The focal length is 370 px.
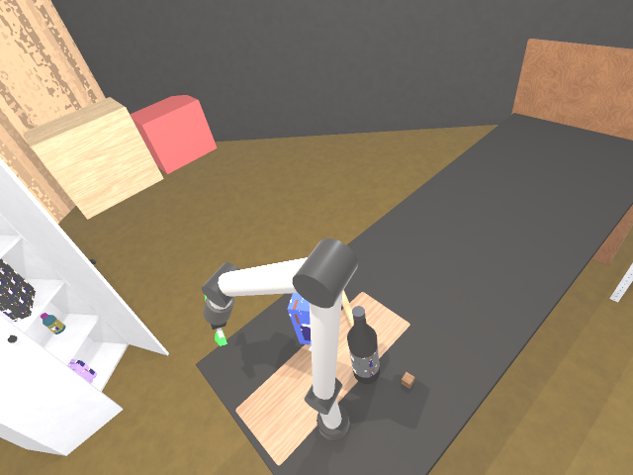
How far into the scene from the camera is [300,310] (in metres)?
1.019

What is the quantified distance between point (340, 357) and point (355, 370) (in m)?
0.104

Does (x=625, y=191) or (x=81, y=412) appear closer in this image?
(x=625, y=191)

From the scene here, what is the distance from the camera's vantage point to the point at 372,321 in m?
1.176

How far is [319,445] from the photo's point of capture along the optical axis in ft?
3.078

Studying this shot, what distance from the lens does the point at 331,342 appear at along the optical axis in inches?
23.51

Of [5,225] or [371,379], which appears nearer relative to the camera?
[371,379]

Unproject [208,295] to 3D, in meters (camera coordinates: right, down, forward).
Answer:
(-0.221, 0.118, 0.748)

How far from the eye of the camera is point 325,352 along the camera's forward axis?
2.033 ft

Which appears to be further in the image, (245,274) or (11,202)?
(11,202)

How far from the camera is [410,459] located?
88.5 centimetres

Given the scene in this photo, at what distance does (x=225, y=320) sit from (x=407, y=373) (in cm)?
52.6

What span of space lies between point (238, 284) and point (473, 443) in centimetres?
141.3

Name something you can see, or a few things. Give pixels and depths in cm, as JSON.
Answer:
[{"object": "bottle", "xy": [363, 348], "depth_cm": 90.4}]

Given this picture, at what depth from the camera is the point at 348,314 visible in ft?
3.874

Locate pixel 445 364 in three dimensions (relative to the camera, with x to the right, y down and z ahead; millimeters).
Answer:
(366, 361, 1038)

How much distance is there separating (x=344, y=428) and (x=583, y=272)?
1814 mm

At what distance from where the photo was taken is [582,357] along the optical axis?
5.591 ft
